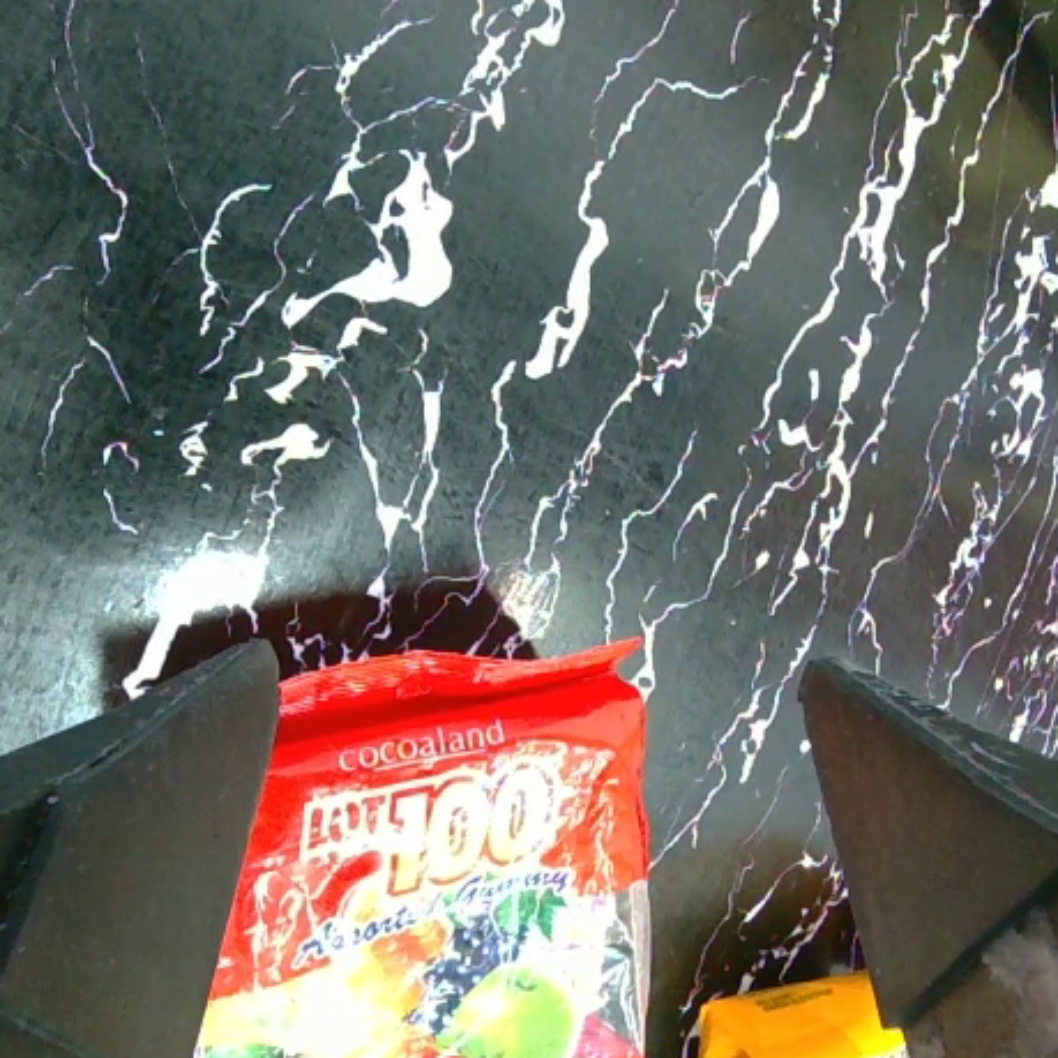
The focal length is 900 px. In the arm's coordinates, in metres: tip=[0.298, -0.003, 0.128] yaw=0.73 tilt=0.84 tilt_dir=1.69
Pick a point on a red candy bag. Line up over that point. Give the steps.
Red candy bag: pixel (439, 932)
Spot straight below the gripper: (319, 539)
Offset right in the image ~ 0.009 m
Offset up in the image ~ -0.094 m
Image right, in the arm's axes = (cos(yaw), sin(yaw)) = (cos(0.73), sin(0.73)) = (0.745, 0.667)
Image up, in the arm's axes = (-sin(yaw), cos(yaw)) = (-0.667, 0.745)
Move = offset right * image right + offset up * image up = 0.009 * (0.745, 0.667) + (-0.094) * (-0.667, 0.745) = (0.069, -0.064) m
Goal = tip + move = (0.298, -0.003) + (0.069, -0.064) = (0.367, -0.067) m
Distance to move = sqrt(0.069**2 + (-0.064)**2) = 0.094 m
Lined up before moving (within 0.02 m)? 0.094 >= 0.02, so no
